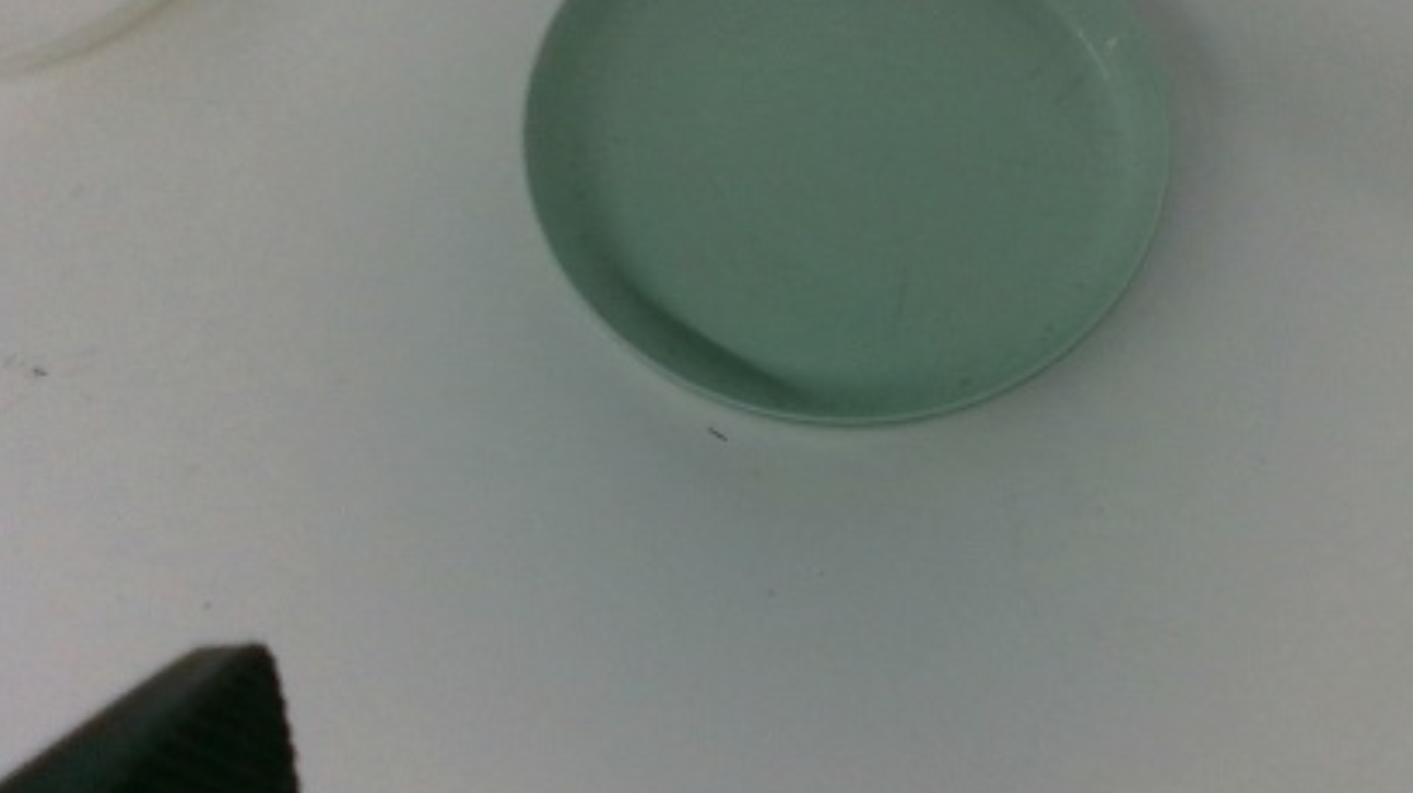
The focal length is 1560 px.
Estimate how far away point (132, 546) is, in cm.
42.5
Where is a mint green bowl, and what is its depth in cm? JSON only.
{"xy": [849, 94], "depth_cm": 47.1}
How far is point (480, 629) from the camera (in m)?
0.42
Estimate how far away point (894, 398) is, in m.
0.44
